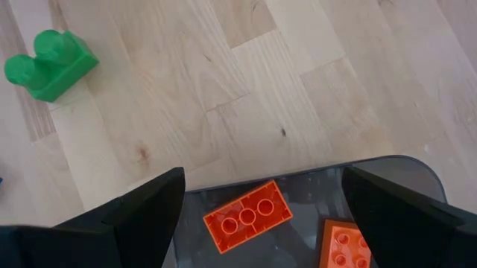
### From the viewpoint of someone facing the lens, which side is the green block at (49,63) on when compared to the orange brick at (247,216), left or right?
Right

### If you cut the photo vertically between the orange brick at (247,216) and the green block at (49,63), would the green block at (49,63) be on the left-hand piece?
Yes

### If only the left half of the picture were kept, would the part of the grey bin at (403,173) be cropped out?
Yes

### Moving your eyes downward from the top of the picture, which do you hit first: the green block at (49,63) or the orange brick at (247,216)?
The green block

